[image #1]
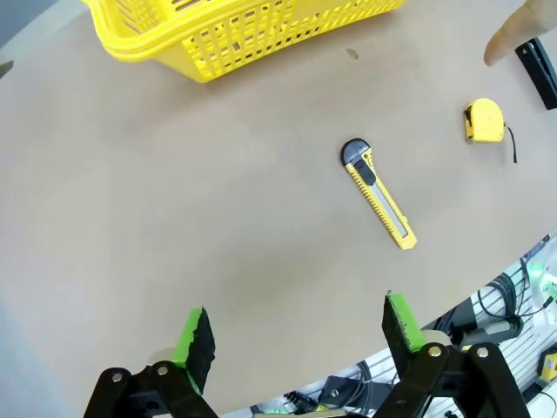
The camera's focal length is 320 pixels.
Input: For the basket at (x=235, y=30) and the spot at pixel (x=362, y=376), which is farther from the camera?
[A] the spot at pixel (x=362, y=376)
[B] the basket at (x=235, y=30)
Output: A
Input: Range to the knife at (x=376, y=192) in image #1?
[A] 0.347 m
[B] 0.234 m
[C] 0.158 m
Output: A
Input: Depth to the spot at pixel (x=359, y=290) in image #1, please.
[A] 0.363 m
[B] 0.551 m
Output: A
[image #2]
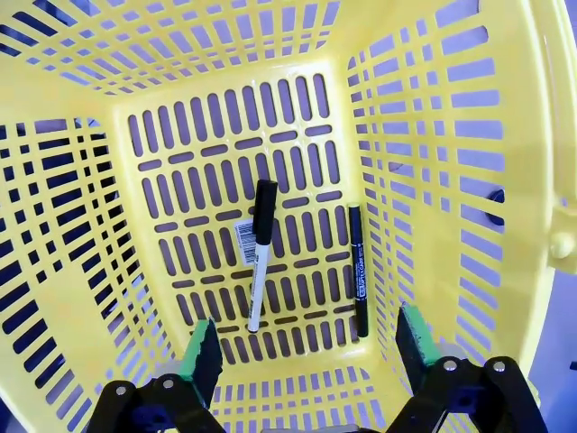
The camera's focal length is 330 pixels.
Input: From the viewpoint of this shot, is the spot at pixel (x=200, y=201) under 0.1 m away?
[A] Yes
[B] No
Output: B
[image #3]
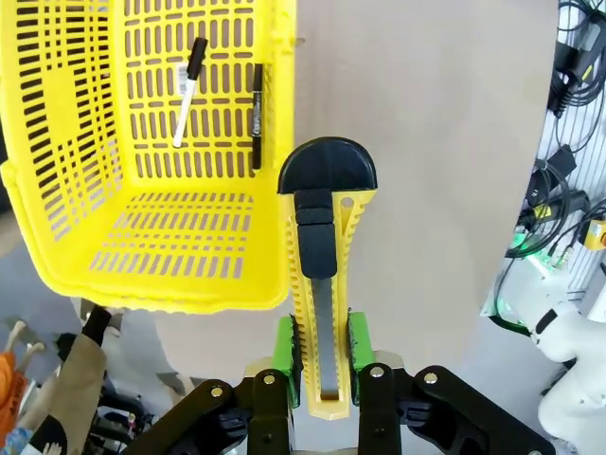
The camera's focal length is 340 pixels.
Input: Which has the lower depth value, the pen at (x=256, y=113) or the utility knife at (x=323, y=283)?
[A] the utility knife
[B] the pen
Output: A
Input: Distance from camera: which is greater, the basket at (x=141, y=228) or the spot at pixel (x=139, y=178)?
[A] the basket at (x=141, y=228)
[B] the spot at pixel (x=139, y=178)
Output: B
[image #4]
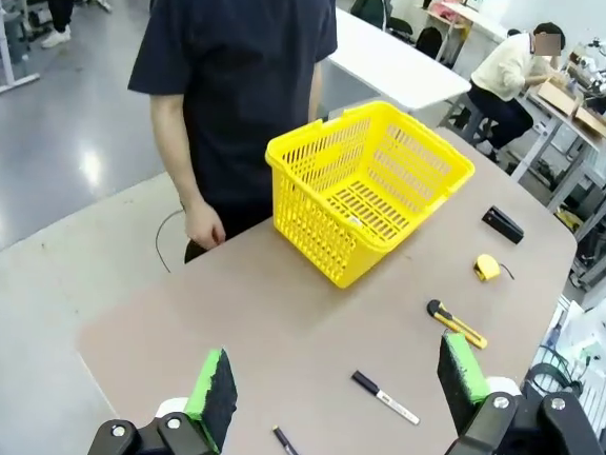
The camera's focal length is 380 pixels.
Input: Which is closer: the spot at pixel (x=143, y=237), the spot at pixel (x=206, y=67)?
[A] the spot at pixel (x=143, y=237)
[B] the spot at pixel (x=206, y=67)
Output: B
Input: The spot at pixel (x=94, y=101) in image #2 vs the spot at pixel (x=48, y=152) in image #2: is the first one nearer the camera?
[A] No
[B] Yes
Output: A
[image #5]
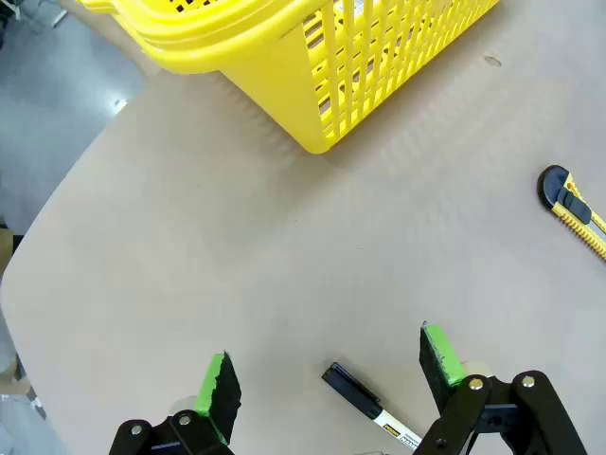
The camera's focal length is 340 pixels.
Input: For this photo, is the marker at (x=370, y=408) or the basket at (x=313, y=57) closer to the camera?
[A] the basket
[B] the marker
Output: A
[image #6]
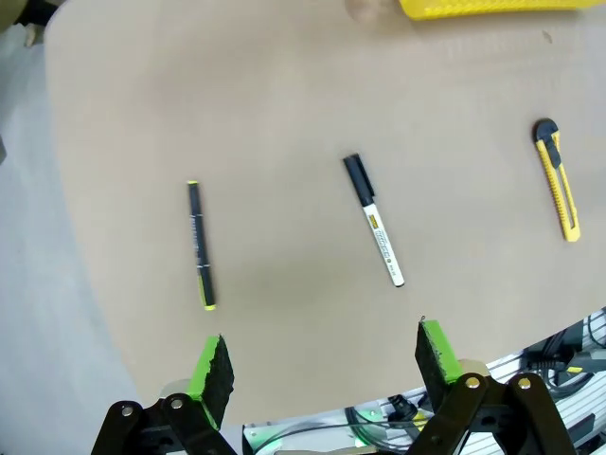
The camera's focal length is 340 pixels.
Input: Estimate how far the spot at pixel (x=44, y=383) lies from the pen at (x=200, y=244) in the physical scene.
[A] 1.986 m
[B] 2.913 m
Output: A
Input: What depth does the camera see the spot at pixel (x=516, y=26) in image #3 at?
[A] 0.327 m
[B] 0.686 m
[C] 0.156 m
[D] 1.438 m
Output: A
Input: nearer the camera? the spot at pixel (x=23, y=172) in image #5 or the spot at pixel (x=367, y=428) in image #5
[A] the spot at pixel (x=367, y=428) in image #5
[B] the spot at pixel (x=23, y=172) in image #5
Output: A
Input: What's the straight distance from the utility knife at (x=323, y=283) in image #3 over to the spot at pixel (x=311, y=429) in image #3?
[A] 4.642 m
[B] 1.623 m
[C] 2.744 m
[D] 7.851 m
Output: C
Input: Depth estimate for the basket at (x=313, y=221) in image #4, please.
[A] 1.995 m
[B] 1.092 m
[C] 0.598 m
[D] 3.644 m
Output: C
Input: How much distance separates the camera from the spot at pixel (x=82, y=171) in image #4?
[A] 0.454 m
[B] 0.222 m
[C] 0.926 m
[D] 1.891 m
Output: D
